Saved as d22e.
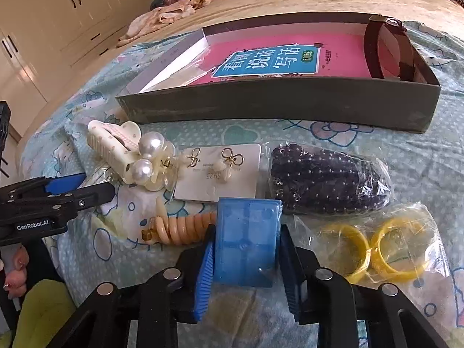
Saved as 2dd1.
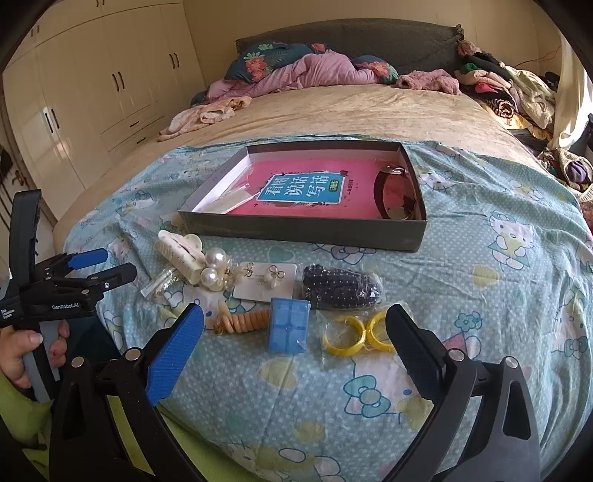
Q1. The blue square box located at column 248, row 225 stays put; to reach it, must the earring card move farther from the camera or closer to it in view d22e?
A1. closer

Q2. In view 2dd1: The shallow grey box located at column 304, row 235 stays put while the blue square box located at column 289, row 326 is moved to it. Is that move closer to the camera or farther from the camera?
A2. farther

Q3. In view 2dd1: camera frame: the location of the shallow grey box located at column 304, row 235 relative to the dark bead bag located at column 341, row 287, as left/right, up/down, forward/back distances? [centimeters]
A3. left 2.9 cm, up 4.6 cm, forward 5.6 cm

